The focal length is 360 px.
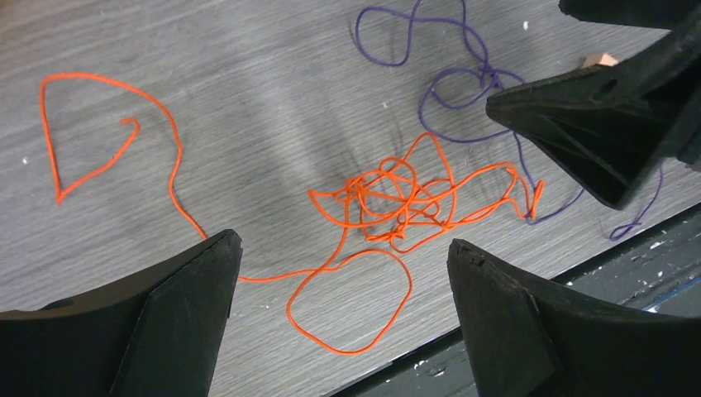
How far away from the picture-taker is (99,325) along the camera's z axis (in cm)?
6.4

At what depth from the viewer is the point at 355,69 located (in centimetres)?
22.1

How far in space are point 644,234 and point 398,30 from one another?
0.271 metres

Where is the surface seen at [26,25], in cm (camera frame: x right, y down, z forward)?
(-16.4, -8.8, 18.0)

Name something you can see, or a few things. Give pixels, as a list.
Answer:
- orange-red cable [405,203]

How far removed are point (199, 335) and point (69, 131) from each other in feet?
0.516

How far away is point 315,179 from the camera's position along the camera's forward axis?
228 mm

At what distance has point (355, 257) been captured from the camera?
0.243 m

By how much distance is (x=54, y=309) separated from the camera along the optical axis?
6.6 centimetres

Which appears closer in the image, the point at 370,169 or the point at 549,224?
the point at 370,169

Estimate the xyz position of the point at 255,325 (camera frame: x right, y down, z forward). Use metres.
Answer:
(-0.063, 0.083, 0.235)

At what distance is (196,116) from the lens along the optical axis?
0.205 meters

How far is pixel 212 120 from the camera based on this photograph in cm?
20.8

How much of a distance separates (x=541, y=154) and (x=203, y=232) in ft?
0.790

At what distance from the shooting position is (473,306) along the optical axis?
115mm

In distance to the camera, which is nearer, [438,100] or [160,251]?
[160,251]

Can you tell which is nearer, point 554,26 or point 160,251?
point 160,251

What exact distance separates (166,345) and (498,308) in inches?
3.41
